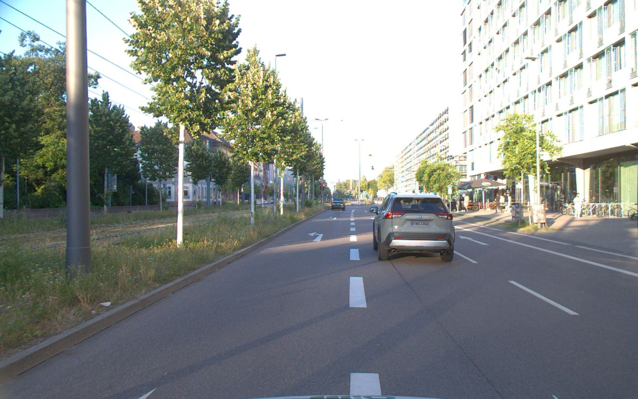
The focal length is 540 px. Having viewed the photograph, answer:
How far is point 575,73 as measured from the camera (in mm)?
39220

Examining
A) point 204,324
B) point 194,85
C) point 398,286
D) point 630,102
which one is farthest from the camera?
point 630,102

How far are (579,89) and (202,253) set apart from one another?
34929mm

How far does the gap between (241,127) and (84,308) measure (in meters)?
16.6

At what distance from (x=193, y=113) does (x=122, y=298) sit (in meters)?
6.62

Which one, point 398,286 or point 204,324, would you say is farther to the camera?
point 398,286

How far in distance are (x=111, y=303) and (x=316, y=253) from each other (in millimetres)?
8110

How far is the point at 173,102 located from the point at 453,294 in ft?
26.1

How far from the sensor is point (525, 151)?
2937cm

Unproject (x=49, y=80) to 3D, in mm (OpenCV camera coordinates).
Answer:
(-28217, -11249, 54992)

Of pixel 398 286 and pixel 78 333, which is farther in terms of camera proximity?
pixel 398 286

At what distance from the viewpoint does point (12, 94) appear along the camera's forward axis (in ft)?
74.8

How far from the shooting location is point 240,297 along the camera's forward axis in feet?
26.9

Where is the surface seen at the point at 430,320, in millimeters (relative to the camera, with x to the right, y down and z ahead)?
(1359, 1503, 6840)

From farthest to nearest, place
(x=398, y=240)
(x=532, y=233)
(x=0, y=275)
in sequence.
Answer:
(x=532, y=233)
(x=398, y=240)
(x=0, y=275)

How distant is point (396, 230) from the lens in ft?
39.8

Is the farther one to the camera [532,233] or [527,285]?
[532,233]

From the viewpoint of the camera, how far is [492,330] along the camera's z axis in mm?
6318

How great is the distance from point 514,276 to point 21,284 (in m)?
8.62

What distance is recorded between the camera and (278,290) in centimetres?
878

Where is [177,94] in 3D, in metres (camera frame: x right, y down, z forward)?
(-3.47, -2.30, 12.69)

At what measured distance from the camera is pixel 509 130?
98.9 feet

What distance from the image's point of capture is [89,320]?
612 cm
